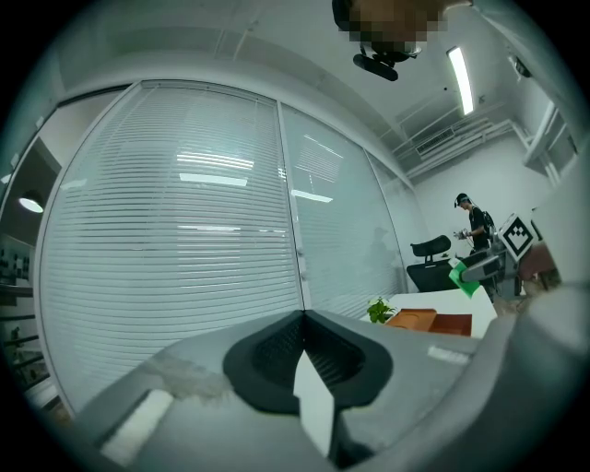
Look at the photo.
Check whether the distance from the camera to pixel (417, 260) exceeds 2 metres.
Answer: no
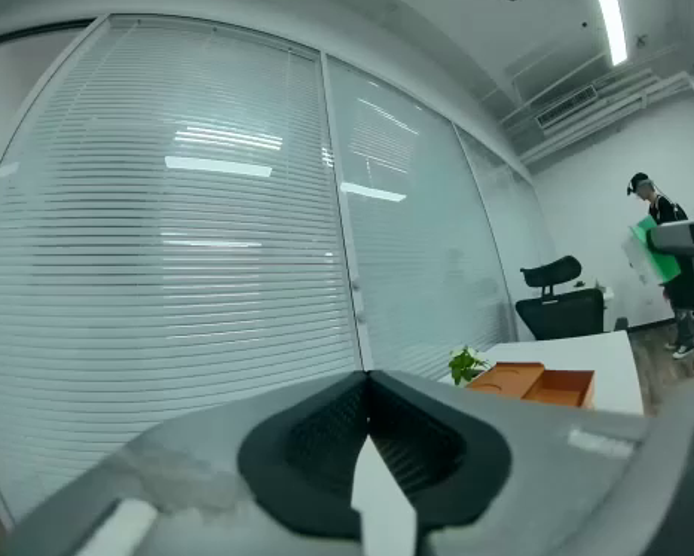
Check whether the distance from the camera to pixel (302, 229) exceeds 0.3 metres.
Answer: yes
